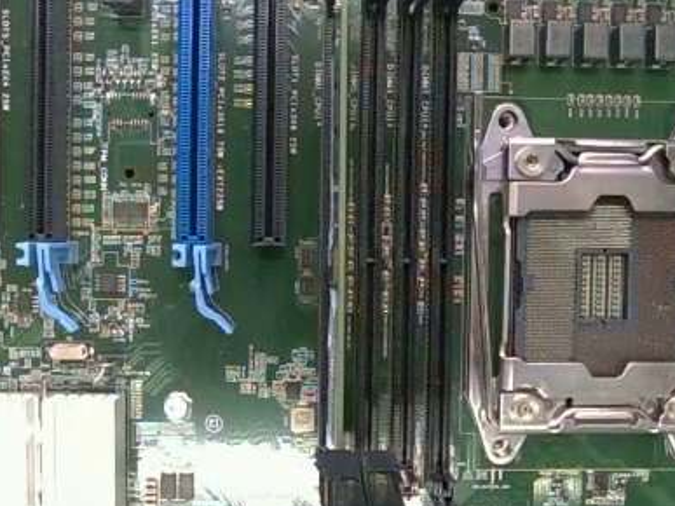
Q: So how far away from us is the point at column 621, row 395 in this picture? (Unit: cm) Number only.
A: 19.6
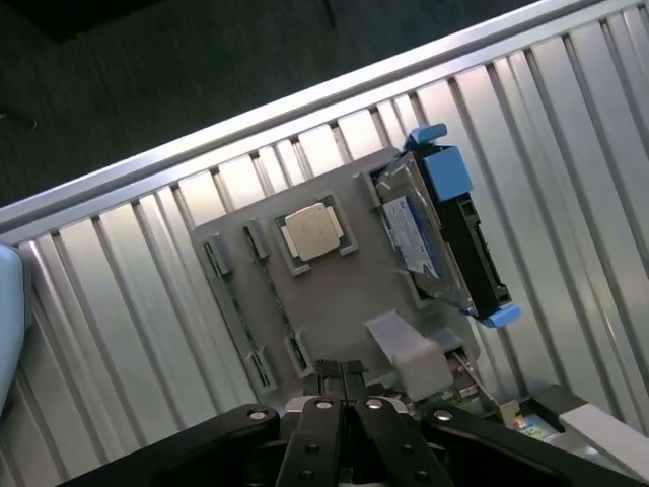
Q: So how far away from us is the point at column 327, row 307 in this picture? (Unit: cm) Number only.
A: 37.0
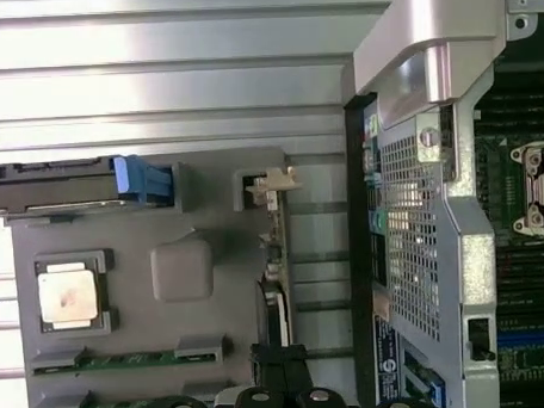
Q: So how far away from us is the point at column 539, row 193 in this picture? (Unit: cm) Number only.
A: 36.7
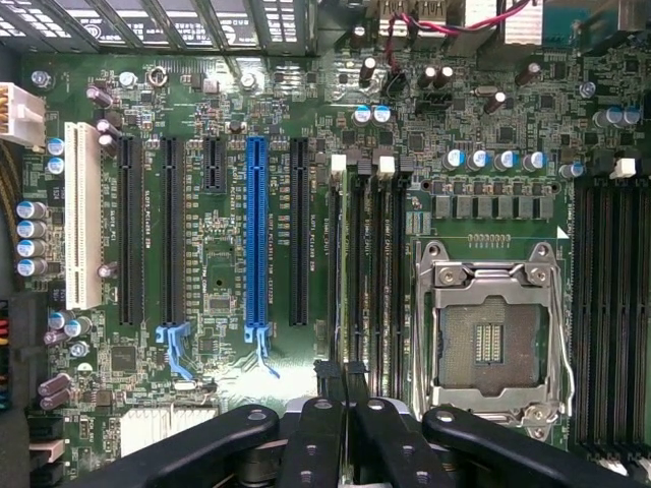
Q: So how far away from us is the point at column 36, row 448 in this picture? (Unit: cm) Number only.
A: 18.9
